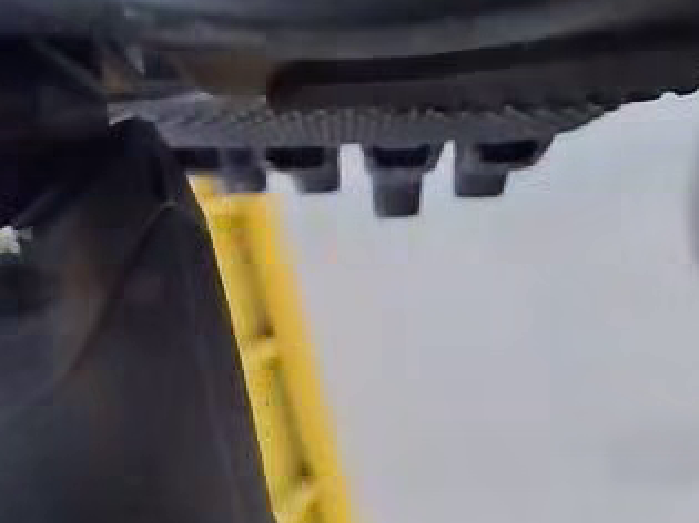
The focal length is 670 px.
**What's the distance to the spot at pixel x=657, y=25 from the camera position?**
6.6 cm

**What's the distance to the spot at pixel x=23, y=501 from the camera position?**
5.7 cm

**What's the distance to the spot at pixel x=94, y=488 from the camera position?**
6.1 cm

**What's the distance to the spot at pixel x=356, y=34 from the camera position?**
6.1 cm

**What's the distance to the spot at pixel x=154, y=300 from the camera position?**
6.7 cm

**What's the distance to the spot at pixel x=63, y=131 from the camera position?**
6.6 cm

